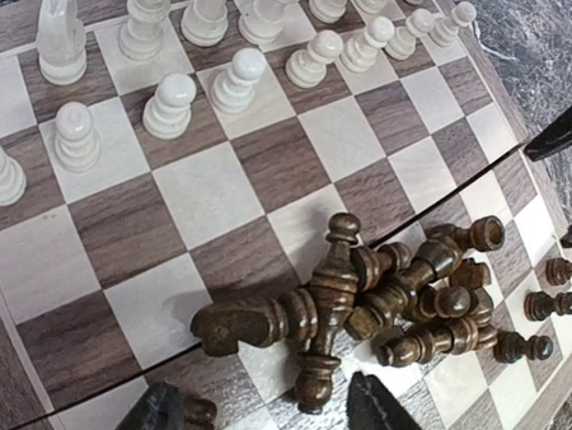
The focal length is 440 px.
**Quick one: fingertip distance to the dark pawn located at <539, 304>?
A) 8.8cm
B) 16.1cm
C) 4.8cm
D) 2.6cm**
B

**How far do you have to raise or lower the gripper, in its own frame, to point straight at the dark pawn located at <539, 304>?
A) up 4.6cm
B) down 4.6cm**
B

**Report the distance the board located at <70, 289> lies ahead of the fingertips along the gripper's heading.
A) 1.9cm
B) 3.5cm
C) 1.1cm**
B

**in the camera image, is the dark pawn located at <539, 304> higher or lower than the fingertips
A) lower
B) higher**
B

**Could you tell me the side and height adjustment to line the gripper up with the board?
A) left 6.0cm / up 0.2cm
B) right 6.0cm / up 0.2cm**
A

